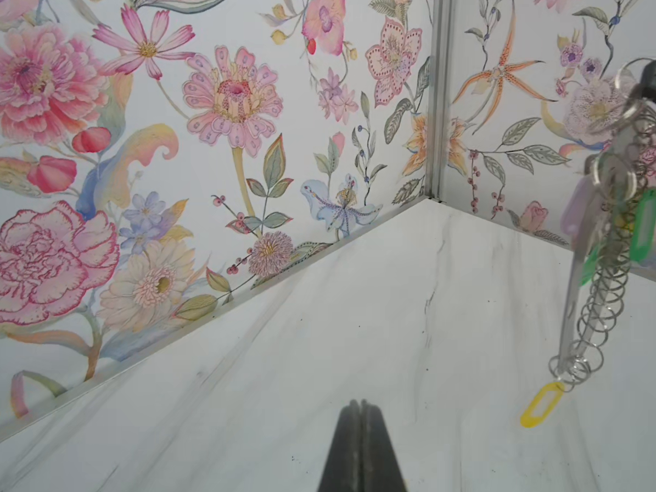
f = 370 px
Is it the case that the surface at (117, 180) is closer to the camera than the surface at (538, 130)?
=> Yes
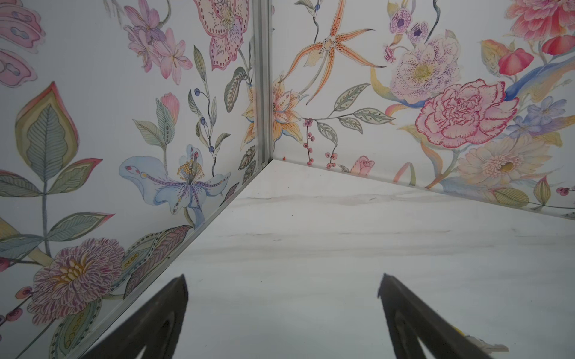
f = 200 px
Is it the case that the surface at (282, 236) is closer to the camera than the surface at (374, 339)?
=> No
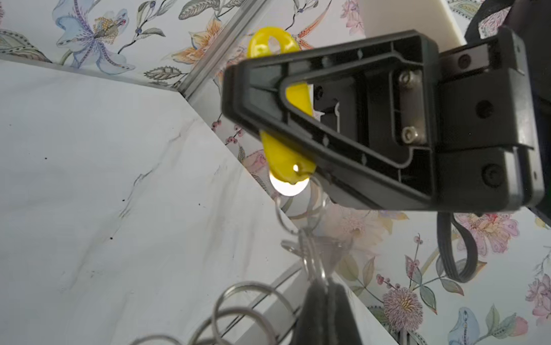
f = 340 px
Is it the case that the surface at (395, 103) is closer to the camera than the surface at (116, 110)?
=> Yes
